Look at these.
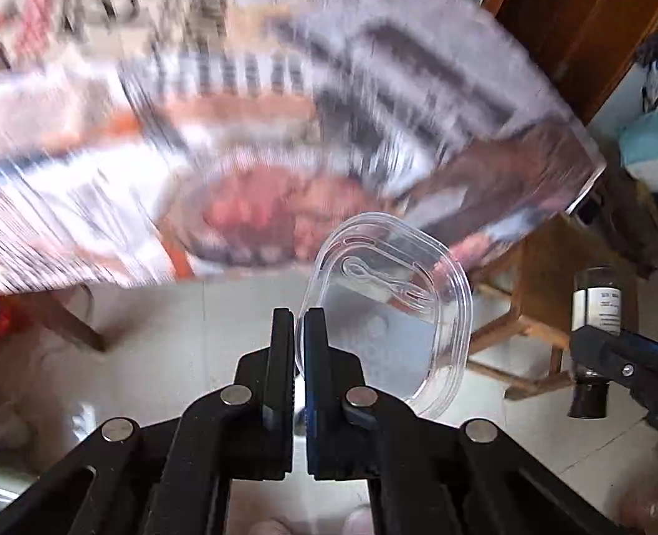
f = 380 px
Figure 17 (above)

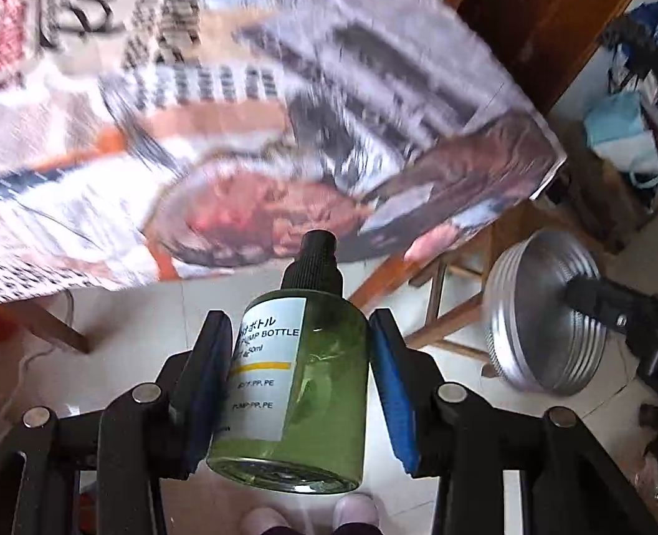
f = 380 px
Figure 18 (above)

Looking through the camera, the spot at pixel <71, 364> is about 73.4 cm away.
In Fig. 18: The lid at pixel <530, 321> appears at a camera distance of 14.5 cm.
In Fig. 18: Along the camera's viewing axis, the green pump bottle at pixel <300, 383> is 9.2 cm out.
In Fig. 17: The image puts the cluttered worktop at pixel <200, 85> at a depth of 24.3 cm.
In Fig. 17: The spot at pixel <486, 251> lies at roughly 42.3 cm from the camera.
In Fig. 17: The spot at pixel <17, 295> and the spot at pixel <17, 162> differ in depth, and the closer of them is the spot at pixel <17, 162>.
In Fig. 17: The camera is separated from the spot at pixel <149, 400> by 75.7 cm.
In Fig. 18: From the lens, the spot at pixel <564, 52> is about 126.5 cm away.
